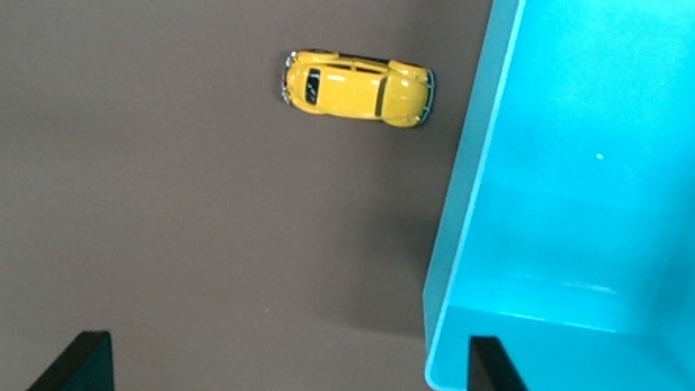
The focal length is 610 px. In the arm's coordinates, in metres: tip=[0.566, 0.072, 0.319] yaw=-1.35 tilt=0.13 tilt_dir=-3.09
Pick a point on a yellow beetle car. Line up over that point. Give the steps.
Yellow beetle car: pixel (323, 82)
Going straight down, the gripper lands at: (325, 118)
Error right in the picture ≈ -0.001 m
Error up in the picture ≈ 0.028 m
Picture right, in the arm's axes = (cos(yaw), sin(yaw)) = (cos(-1.35), sin(-1.35)) = (0.219, -0.976)
Picture up, in the arm's axes = (-sin(yaw), cos(yaw)) = (0.976, 0.219)
Move = error right × picture right + error up × picture up = -0.001 × (0.219, -0.976) + 0.028 × (0.976, 0.219) = (0.027, 0.007) m
Goal = tip + move = (0.566, 0.072) + (0.027, 0.007) = (0.593, 0.079) m
Distance to move = √(0.027² + 0.007²) = 0.028 m
Lined up before the move (within 0.02 m)? 0.028 ≥ 0.02, so no
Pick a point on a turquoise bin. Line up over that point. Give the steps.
Turquoise bin: pixel (637, 228)
Going straight down, the gripper lands at: (325, 118)
Error right in the picture ≈ 0.250 m
Error up in the picture ≈ -0.099 m
Picture right, in the arm's axes = (cos(yaw), sin(yaw)) = (cos(-1.35), sin(-1.35)) = (0.219, -0.976)
Picture up, in the arm's axes = (-sin(yaw), cos(yaw)) = (0.976, 0.219)
Move = error right × picture right + error up × picture up = 0.250 × (0.219, -0.976) + (-0.099) × (0.976, 0.219) = (-0.042, -0.266) m
Goal = tip + move = (0.566, 0.072) + (-0.042, -0.266) = (0.524, -0.194) m
Distance to move = √((-0.042)² + (-0.266)²) = 0.269 m
Lined up before the move (within 0.02 m)? 0.269 ≥ 0.02, so no
